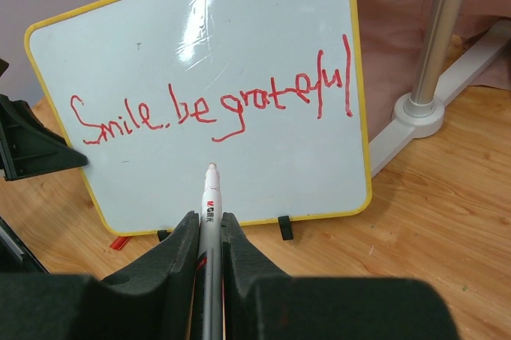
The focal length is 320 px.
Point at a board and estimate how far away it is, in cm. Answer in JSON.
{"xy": [188, 84], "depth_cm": 34.3}
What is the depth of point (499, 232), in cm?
33.7
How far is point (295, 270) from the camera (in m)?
0.382
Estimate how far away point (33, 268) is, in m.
0.500
